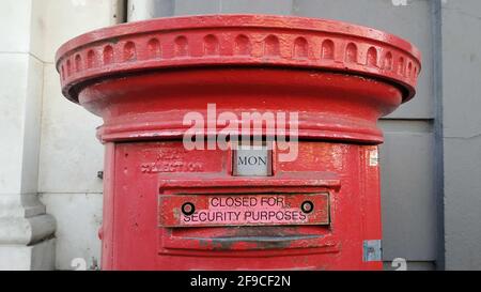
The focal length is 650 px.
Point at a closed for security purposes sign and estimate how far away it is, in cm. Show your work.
Pixel: (243, 211)
Opposite edges: (159, 211), (328, 209)
Size in the image = √((328 - 159)² + (211 - 209)²) = 169 px
Real size ≈ 26.8 cm
Depth = focal length × real size / size in the image = 650 × 26.8 / 169 = 103.1 cm
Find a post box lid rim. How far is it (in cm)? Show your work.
Pixel: (245, 30)
Opposite edges: (59, 49), (415, 49)
Size in the image = 415 - 59 = 356 px
Real size ≈ 56.3 cm
Depth = focal length × real size / size in the image = 650 × 56.3 / 356 = 102.8 cm
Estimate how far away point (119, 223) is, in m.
1.10
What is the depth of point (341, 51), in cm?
102.8
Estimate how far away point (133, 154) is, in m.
1.09
